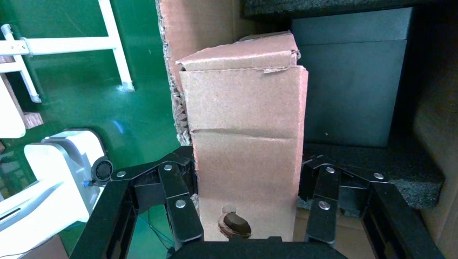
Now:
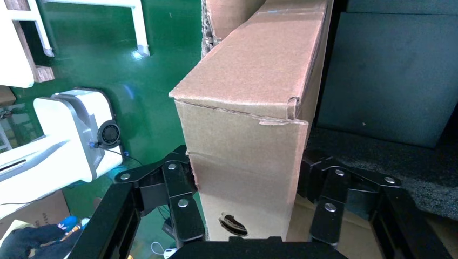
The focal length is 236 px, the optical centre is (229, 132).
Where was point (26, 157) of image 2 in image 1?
[20, 205]
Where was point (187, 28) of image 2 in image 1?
hidden
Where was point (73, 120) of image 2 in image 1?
[65, 161]
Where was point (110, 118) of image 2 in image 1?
[102, 154]
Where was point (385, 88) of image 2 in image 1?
[336, 102]
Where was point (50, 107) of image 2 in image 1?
[41, 151]
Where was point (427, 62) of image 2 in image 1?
[363, 78]
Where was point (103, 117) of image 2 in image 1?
[95, 154]
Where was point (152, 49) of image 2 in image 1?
[136, 85]
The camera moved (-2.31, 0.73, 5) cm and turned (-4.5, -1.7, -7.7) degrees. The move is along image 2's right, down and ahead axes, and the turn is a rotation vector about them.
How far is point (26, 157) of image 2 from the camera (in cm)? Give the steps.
Same point in image 1: (20, 205)
Lens distortion: small
Without the rotation = (20, 205) rotated by (4.5, 1.7, 7.7) degrees = (29, 157)
Shift in x = 29 - 26 = 3 px, too small to triangulate
Depth by eye ≈ 132.9 cm
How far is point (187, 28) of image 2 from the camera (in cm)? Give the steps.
Same point in image 1: hidden, so can't triangulate
Depth by eye ≈ 108.1 cm
